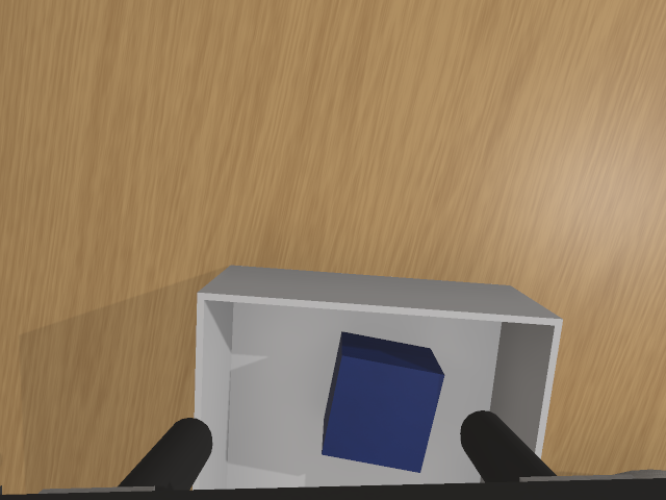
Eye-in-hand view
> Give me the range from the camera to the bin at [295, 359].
Depth: 26.5 cm.
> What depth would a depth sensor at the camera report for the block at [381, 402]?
Close to 23.0 cm.
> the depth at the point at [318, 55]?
24.1 cm.
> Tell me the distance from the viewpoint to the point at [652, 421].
I'd estimate 27.1 cm.
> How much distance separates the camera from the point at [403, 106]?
Roughly 24.4 cm from the viewpoint.
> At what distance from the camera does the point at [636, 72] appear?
Depth: 24.0 cm.
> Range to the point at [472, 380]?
26.6 cm or so.
